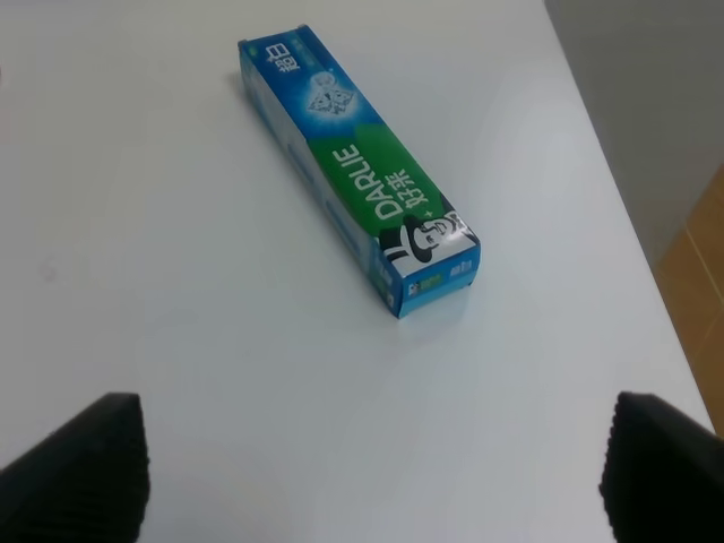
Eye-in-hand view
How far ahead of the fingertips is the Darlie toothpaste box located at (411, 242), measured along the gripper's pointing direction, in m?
0.280m

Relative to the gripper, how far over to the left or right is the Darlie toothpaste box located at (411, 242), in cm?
right by 3.3cm

